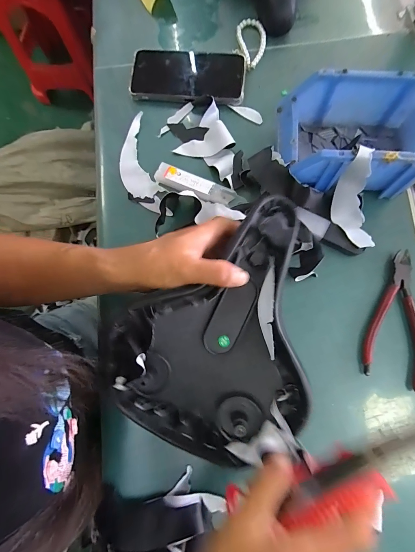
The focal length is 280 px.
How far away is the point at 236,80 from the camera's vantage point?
41.1cm

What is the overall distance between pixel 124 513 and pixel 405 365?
1.081 ft

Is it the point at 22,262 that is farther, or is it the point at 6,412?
the point at 22,262

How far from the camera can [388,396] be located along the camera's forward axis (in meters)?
0.304

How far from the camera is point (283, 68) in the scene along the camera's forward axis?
0.452 meters

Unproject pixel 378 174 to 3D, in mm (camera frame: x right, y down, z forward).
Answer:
(201, -119, 330)

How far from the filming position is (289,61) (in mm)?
448

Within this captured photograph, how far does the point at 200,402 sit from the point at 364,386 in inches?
7.24

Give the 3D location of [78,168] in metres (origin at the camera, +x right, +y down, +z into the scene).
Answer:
(-0.389, -0.325, 0.848)

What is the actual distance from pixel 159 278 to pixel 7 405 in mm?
132

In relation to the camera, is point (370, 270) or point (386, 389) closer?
point (386, 389)

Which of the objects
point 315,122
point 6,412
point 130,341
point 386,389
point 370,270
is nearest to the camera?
point 6,412

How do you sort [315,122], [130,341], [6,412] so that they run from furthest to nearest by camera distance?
[315,122] → [130,341] → [6,412]

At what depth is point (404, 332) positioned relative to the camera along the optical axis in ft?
1.064

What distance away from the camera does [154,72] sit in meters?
0.419

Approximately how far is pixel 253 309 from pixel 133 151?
29.0 cm

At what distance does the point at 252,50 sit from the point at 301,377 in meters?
0.486

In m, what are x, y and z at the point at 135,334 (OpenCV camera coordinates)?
(-0.063, 0.051, 0.246)

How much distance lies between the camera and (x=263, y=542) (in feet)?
0.578

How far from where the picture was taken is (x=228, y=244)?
0.268m

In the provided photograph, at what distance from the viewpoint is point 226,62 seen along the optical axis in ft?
1.369

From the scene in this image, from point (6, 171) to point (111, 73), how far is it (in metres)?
0.522

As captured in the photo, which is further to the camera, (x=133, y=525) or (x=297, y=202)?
(x=297, y=202)
